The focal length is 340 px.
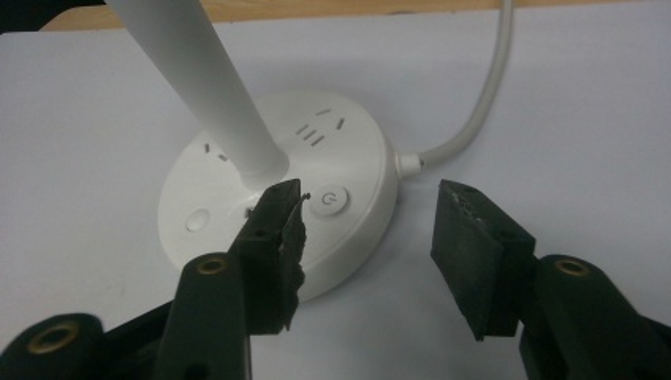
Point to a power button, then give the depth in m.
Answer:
[329, 200], 0.142 m

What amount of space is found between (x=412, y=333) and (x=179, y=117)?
0.723ft

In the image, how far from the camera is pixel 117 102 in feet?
0.963

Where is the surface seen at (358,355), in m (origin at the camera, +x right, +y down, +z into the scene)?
(0.010, 0.065, 0.135)

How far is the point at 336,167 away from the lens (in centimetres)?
15.3

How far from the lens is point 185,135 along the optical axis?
0.243 m

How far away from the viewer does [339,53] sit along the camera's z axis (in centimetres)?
25.3

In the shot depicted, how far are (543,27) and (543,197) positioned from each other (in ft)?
0.420

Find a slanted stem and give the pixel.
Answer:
[198, 78]

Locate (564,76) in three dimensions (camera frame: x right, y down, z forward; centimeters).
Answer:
(12.8, -6.3, 18.9)

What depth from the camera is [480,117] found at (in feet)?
0.593

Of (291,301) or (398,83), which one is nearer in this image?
(291,301)

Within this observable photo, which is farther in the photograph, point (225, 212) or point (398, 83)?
point (398, 83)

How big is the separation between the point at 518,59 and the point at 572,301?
0.617 ft

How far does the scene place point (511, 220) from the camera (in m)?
0.079

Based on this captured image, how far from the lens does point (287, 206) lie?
0.091m

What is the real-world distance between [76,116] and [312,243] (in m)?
0.283

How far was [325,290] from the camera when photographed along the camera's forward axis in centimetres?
13.9

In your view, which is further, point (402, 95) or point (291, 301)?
point (402, 95)
